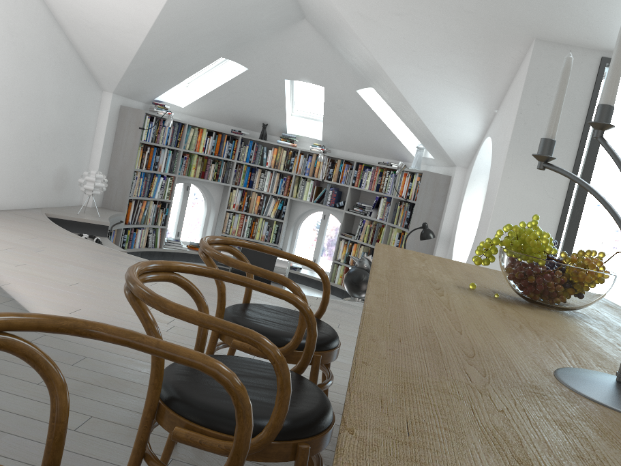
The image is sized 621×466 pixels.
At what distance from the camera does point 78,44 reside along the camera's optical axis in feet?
21.7

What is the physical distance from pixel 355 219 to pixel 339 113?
1.66 meters

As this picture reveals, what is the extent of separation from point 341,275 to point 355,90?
9.07 ft

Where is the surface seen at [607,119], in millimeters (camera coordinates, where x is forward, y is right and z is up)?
(1156, 567, 217)

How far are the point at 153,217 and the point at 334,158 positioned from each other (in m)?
2.94

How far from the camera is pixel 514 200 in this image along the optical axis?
191 inches

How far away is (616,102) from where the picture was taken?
1923cm

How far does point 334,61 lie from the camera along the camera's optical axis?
7754mm

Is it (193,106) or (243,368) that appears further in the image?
(193,106)

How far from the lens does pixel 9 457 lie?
187 cm

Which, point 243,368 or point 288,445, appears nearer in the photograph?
point 288,445

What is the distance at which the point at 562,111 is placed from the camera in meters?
4.77

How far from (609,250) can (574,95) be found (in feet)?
53.6

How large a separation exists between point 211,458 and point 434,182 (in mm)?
5751

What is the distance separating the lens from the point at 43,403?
2.26 metres

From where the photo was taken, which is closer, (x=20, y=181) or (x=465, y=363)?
(x=465, y=363)

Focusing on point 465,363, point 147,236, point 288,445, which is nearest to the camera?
point 465,363

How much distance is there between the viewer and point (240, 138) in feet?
30.2

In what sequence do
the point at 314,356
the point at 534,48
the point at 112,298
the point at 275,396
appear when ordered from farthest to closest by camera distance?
the point at 534,48, the point at 112,298, the point at 314,356, the point at 275,396

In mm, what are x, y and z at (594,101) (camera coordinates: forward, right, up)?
(4718, 2214, 1025)

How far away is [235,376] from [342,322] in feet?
11.6

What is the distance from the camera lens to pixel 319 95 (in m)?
22.3

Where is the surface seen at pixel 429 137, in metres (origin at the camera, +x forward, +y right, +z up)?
(6.98, 1.37, 1.10)
